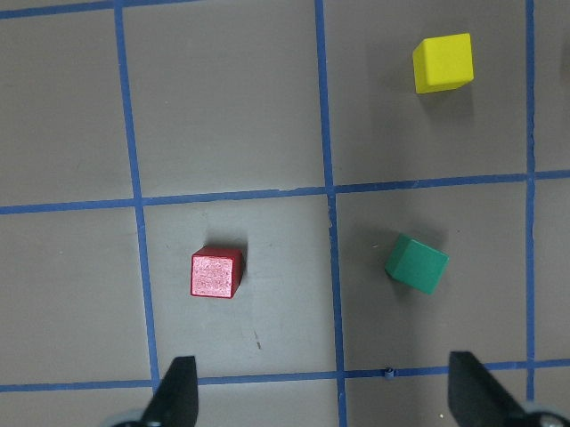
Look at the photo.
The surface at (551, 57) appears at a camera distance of 19.3in.
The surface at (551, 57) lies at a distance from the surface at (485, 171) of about 6.0in.
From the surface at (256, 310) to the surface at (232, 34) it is 13.6in.
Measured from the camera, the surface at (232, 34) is 19.6in away.
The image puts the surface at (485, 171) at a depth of 19.9in.
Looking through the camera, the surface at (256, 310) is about 21.0in away.
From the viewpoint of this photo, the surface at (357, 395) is 21.3in away.
